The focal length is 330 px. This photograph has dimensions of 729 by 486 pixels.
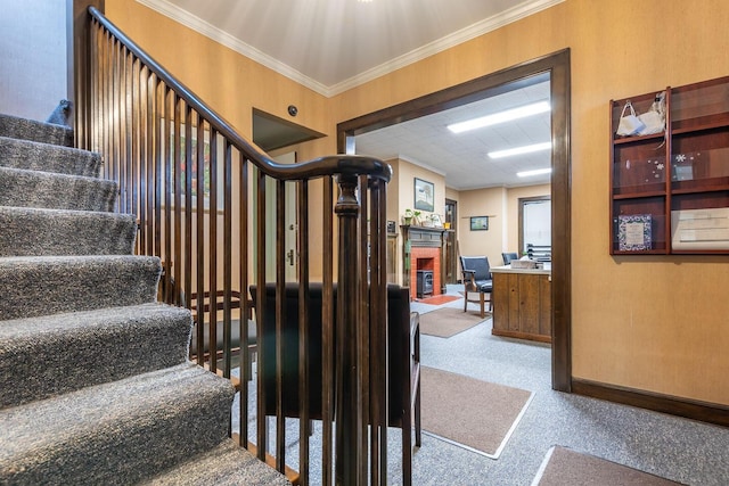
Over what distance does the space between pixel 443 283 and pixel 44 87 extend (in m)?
7.23

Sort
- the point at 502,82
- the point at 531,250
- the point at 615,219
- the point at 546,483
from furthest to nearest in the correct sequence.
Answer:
1. the point at 531,250
2. the point at 502,82
3. the point at 615,219
4. the point at 546,483

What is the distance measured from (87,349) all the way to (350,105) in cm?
333

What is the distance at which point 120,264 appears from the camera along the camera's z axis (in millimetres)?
1329

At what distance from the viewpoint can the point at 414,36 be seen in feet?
9.45

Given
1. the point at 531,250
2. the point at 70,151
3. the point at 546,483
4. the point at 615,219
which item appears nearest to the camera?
the point at 546,483

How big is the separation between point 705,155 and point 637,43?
0.83 m

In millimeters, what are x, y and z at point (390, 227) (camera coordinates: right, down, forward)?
(494, -307, 6289)

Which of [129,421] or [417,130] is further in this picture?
[417,130]

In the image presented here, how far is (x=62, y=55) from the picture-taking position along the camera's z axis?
2846 millimetres

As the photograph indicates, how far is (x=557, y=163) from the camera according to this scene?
2.38 m

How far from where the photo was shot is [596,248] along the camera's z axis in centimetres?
226

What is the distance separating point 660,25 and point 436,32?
1522mm

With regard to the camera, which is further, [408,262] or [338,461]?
[408,262]

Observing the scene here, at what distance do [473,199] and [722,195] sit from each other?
766 centimetres

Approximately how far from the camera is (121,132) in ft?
5.88

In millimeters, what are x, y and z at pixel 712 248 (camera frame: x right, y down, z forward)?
(2029, 33, 1904)

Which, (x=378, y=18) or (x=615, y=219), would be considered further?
(x=378, y=18)

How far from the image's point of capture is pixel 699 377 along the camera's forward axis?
6.39 ft

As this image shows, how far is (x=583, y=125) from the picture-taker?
90.4 inches

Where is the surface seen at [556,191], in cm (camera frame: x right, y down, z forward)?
(140, -37, 238)

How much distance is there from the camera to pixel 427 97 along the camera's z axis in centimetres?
304

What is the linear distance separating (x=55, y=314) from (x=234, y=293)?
1413 millimetres
